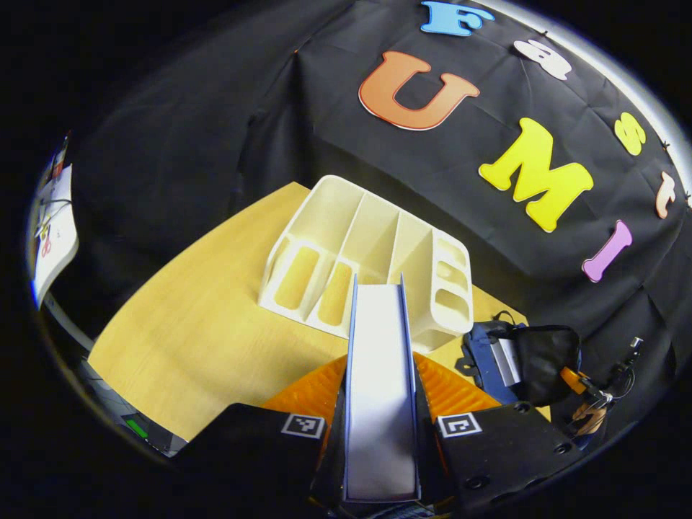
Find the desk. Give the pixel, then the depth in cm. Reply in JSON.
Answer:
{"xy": [207, 338], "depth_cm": 26.5}

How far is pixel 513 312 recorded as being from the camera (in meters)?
0.709

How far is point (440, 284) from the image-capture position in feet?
1.187

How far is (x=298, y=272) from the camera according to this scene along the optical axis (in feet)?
1.384

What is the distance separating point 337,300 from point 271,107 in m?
0.685

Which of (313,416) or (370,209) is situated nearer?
(313,416)

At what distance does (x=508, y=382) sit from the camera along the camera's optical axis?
391mm

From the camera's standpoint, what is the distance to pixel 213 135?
512 millimetres

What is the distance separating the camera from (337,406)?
80 millimetres

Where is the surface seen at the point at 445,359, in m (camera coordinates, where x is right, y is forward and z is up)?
(0.210, 0.418, -0.249)

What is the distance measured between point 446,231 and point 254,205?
21.87 inches

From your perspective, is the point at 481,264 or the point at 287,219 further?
the point at 481,264

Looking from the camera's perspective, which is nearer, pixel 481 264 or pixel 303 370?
pixel 303 370

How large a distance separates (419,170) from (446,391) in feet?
2.080

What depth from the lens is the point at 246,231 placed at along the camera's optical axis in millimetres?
446

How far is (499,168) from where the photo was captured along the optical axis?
49.8cm

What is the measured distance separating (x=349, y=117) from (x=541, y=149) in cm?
57.9

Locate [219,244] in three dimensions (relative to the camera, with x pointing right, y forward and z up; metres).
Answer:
(-0.245, 0.391, 0.034)
